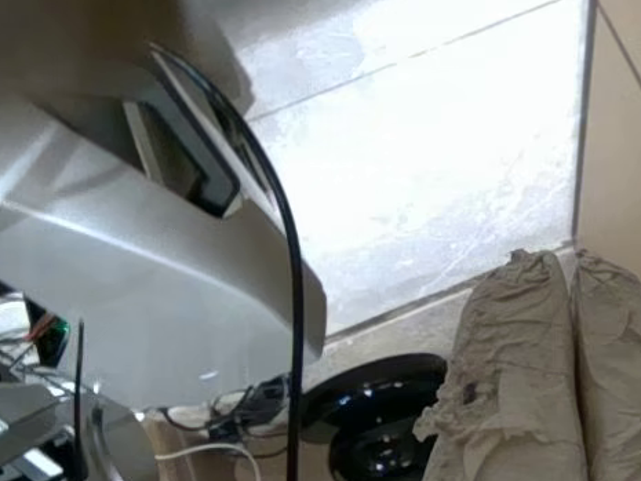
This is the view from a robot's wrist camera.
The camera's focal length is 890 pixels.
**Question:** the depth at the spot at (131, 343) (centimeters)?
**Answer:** 57.6 cm

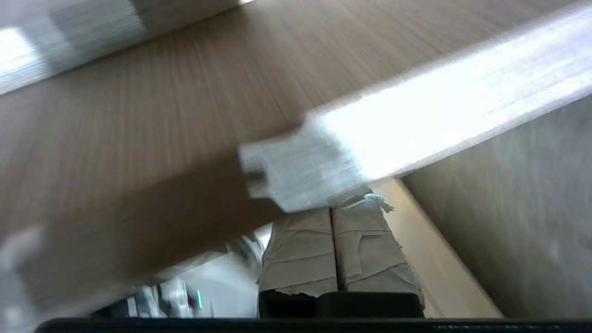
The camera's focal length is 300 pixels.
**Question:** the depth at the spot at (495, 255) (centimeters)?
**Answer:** 60.5 cm

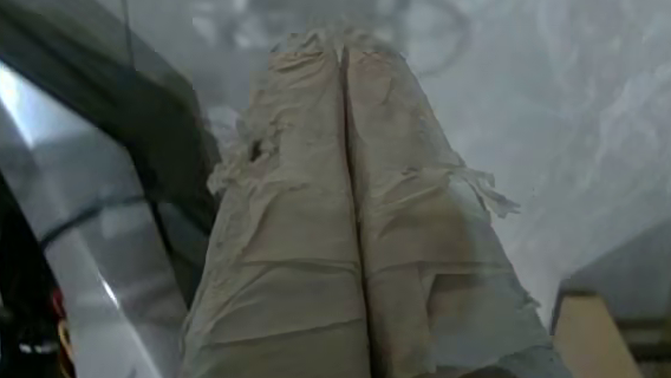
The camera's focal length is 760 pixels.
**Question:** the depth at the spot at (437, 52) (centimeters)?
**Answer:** 75.9 cm

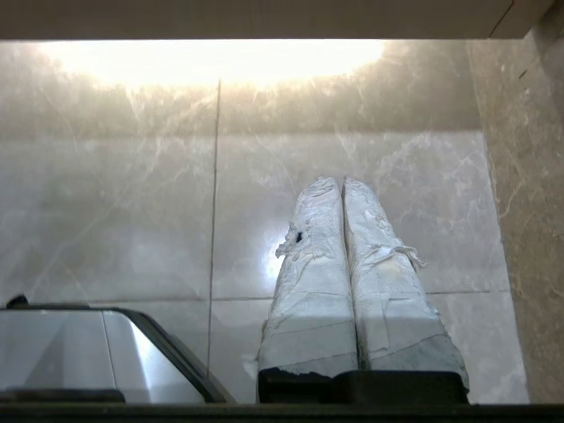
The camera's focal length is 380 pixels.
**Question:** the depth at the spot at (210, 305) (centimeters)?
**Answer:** 73.9 cm

